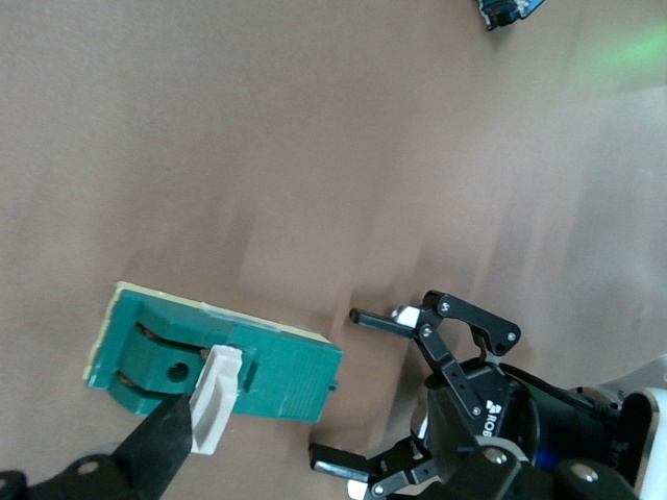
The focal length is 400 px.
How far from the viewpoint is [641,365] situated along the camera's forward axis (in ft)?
1.574

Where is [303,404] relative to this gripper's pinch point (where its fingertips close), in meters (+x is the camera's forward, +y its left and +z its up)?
(0.051, 0.006, -0.022)

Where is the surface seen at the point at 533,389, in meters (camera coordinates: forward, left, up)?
(0.245, -0.121, -0.084)

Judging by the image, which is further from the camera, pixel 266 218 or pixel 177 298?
pixel 266 218

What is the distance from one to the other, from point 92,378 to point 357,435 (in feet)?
0.576

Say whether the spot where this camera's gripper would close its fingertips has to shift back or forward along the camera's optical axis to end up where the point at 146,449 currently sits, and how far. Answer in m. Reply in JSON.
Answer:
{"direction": "back", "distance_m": 0.049}

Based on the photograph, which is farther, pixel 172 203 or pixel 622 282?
pixel 622 282

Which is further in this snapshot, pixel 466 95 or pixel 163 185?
pixel 466 95

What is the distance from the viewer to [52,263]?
0.581 ft

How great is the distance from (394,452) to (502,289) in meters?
0.161

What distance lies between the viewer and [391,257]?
0.888 feet

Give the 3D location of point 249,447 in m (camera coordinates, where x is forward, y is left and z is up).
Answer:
(0.237, 0.051, -0.116)

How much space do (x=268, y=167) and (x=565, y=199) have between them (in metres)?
0.280

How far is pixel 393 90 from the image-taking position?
0.254 metres

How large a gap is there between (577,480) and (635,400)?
0.576ft

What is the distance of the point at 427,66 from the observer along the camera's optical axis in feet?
0.868

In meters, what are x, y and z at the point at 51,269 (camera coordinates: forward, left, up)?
(0.177, 0.126, -0.008)

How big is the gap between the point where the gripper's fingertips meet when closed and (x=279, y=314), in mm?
78

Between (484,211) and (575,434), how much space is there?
16.0cm

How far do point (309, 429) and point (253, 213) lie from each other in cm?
14.2

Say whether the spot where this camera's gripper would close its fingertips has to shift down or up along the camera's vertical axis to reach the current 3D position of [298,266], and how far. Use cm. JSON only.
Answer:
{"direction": "up", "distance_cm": 5.1}

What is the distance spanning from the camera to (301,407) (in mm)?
214

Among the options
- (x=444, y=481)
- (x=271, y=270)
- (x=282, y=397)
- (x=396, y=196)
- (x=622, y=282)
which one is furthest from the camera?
(x=622, y=282)

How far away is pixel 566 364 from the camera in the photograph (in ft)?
1.303

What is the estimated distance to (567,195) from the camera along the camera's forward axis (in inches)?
14.19

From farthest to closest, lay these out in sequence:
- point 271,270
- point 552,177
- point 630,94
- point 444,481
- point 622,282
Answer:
point 622,282 → point 630,94 → point 552,177 → point 271,270 → point 444,481

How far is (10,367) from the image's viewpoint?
0.174m
